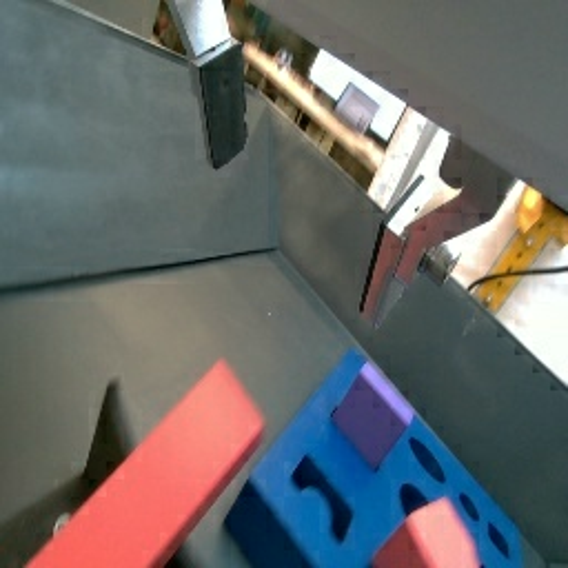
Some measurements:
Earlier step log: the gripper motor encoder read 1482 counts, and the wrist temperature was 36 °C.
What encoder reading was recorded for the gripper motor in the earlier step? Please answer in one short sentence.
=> The gripper motor encoder reading was 1482 counts.
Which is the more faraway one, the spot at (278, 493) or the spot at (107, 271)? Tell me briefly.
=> the spot at (107, 271)
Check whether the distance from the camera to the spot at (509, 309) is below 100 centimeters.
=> Yes.
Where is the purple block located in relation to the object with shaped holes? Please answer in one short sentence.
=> The purple block is sitting in the top of the blue object with shaped holes.
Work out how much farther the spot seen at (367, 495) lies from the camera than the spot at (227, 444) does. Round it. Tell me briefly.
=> The spot seen at (367, 495) sits 11 centimeters further back.
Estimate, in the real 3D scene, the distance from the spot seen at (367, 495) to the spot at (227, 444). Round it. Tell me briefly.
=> It's about 17 centimeters.
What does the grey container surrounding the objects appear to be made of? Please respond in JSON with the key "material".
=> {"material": "metal or smooth plastic"}
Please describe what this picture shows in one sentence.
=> The picture shows the inside of a dark grey bin holding a blue block with shaped holes, a purple block and red pieces, with clips on the bin's rim and a cluttered workspace visible beyond it.
